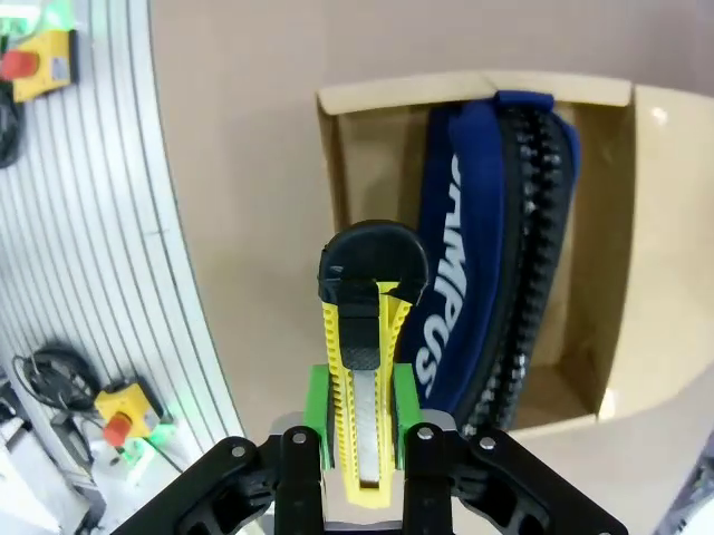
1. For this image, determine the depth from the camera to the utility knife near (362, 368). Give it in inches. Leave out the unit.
5.5
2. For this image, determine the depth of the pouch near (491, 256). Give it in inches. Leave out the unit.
6.8
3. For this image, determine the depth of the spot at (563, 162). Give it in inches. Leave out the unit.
6.4
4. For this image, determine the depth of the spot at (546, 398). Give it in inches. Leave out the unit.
11.4
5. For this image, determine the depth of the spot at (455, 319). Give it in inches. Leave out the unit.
8.1
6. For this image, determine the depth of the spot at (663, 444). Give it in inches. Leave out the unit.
15.0
